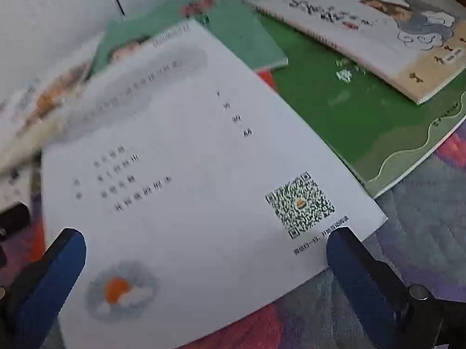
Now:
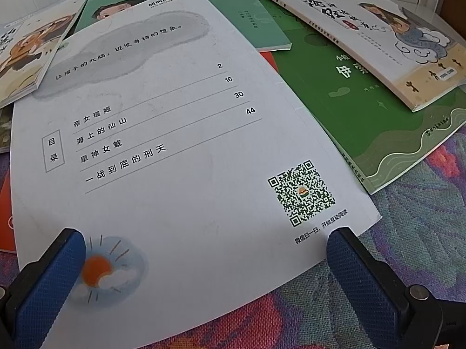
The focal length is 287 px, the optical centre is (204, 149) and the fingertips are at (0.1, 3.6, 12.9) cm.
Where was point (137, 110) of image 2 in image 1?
[146, 147]
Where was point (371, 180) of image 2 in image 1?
[373, 184]
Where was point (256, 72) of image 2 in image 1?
[253, 94]
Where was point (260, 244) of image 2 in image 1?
[261, 258]
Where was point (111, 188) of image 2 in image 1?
[128, 218]
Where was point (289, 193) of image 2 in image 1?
[287, 207]
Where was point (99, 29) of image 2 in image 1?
[110, 73]
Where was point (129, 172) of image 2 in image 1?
[142, 203]
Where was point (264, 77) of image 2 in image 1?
[260, 98]
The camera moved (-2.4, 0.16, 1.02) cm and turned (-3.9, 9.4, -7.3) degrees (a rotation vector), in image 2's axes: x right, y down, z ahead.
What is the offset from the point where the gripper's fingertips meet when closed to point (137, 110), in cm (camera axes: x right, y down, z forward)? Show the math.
In image 1: (146, 147)
Lens distortion: small
With the camera's turn undone = (146, 147) rotated by (3.9, -9.4, 7.3) degrees = (97, 116)
Disparity in x = 97 - 137 = -40 px
Pixels from centre = 97 - 204 = -107 px
Depth = (focal length * move right - pixels from centre * move ahead) / disparity = (287 * (-2.4) - (-107) * 1.02) / (-40) = (-688.8 - (-109.14)) / (-40) = -579.66 / (-40) = 14.5 cm
Right of the camera = (x - centre x) * depth / focal length = (137 - 204) * 14.5 / 287 = -3.4 cm
Down from the camera = (y - centre y) * depth / focal length = (110 - 149) * 14.5 / 287 = -2.0 cm
Offset = (right, down, depth) - fingertips = (-3.4, -2.0, 14.5) - (0.1, 3.6, 12.9) = (-3.5, -5.6, 1.6) cm
Is that point where the fingertips would close? no
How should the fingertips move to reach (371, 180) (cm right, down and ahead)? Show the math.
In image 1: (373, 184)
Lens distortion: noticeable, but triangulation still works here
With the camera's turn undone = (373, 184) rotated by (3.9, -9.4, 7.3) degrees = (310, 179)
Disparity in x = 310 - 371 = -61 px
Pixels from centre = 310 - 204 = 106 px
Depth = (focal length * move right - pixels from centre * move ahead) / disparity = (287 * (-2.4) - 106 * 1.02) / (-61) = (-688.8 - 108.12) / (-61) = -796.92 / (-61) = 13.1 cm
Right of the camera ~ 8.7 cm
Down from the camera ~ 1.6 cm
Offset = (right, down, depth) - fingertips = (8.7, 1.6, 13.1) - (0.1, 3.6, 12.9) = (8.6, -2.0, 0.2) cm
Is that point where the fingertips would close? no
